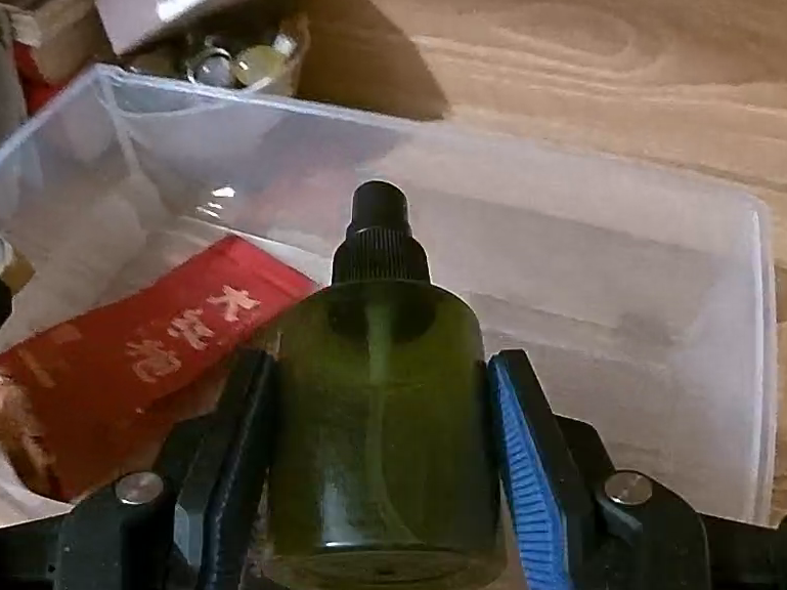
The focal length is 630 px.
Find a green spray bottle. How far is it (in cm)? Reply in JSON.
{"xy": [385, 488], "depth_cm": 8.8}
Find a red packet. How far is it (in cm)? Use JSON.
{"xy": [83, 404], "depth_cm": 18.4}
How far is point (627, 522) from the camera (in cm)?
6.9
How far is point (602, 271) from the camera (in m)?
0.206
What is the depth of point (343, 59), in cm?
33.3
